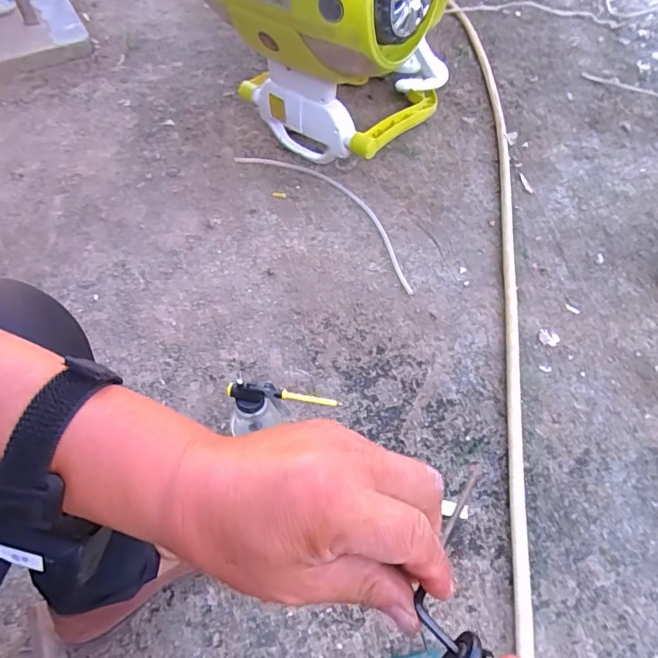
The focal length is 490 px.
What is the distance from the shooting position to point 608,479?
73.1 centimetres

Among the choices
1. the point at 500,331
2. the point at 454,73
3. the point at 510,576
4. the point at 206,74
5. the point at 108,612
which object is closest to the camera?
the point at 108,612

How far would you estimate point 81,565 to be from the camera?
26.4 cm

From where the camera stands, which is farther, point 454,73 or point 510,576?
point 454,73

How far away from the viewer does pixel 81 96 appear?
5.019 feet

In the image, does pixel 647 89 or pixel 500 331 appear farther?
pixel 647 89

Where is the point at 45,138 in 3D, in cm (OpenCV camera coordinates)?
(-79.9, -53.8, 138.3)

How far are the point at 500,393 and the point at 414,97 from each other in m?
0.727

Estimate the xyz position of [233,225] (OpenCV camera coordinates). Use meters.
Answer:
(-0.212, -0.230, 1.086)

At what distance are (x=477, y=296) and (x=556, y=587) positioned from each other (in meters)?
0.485

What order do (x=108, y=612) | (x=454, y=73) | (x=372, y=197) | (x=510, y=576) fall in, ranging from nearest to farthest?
(x=108, y=612), (x=510, y=576), (x=372, y=197), (x=454, y=73)

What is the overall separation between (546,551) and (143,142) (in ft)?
4.266

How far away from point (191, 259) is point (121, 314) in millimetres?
184

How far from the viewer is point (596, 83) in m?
1.171

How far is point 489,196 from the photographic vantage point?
1037 millimetres

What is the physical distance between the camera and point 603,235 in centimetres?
96.2

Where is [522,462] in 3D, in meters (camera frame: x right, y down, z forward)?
(0.296, 0.205, 0.752)

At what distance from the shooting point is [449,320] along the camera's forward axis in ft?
2.955

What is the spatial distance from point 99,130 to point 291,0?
0.832 m

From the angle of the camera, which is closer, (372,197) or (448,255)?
(448,255)

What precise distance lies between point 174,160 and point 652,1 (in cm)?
130.6

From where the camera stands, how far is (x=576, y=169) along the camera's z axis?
1.049 m

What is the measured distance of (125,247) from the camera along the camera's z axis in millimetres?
1090
